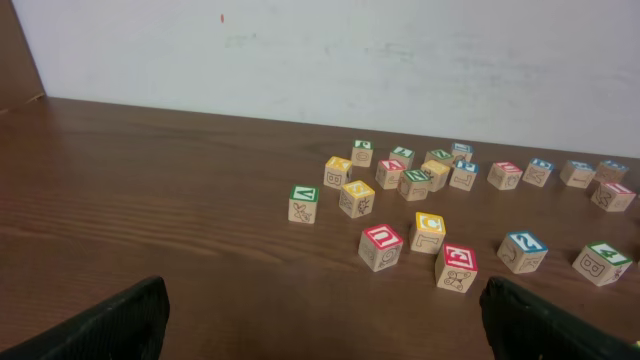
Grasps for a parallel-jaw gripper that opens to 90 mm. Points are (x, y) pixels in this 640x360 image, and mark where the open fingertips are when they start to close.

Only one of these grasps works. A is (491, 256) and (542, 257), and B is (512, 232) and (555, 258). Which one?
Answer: A

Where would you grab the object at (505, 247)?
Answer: [[498, 240], [539, 278]]

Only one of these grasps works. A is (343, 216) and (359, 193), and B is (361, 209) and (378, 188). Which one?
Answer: A

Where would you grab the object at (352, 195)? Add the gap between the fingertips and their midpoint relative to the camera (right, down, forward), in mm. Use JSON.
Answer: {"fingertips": [[333, 191], [375, 223]], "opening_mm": 75, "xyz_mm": [37, 30, 394]}

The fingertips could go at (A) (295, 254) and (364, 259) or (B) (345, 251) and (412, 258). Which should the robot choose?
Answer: B

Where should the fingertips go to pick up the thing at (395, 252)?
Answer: [[358, 230], [401, 280]]

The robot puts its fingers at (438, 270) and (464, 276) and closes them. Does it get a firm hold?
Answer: No

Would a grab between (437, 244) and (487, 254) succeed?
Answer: No

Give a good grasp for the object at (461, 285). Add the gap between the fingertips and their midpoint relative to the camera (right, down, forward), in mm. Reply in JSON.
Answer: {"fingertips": [[424, 267], [479, 280]], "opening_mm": 52, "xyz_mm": [125, 90, 314]}

